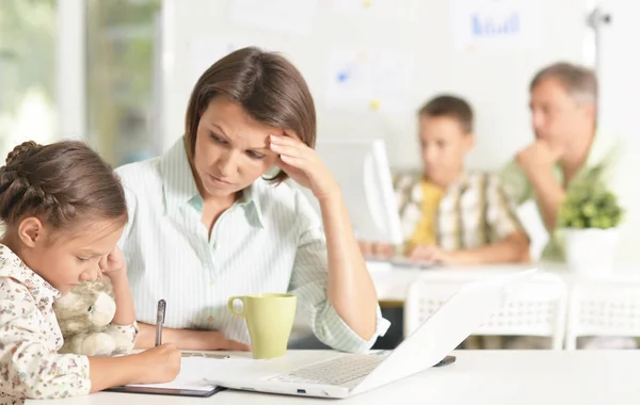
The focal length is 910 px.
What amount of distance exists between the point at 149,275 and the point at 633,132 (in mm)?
2421

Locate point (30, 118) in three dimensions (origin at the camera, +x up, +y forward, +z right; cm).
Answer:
(43, 464, -147)

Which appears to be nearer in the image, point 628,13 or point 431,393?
point 431,393

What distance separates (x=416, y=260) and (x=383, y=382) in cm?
186

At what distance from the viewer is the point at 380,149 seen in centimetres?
258

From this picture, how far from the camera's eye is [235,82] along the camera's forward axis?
4.96ft

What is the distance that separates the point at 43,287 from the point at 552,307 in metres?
1.69

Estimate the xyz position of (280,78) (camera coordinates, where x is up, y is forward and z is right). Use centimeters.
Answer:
(21, 153, -7)

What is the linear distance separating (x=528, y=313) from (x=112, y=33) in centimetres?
306

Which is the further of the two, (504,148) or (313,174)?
(504,148)

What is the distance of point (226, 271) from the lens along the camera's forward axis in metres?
1.59

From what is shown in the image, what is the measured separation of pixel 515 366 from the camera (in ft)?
4.42

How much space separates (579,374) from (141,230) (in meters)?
0.76

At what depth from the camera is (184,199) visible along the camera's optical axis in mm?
1602

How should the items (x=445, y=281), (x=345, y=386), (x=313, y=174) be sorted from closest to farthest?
(x=345, y=386) < (x=313, y=174) < (x=445, y=281)

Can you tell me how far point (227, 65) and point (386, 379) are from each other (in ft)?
2.08

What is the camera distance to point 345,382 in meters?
1.18

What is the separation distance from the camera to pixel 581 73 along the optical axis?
11.4ft

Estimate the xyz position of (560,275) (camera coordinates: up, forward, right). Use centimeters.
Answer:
(-22, 278, 73)

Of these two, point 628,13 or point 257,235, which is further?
point 628,13

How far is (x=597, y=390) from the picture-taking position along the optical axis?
119 centimetres

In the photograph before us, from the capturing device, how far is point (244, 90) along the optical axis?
4.95 ft

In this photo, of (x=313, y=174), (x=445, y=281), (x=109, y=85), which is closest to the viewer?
(x=313, y=174)
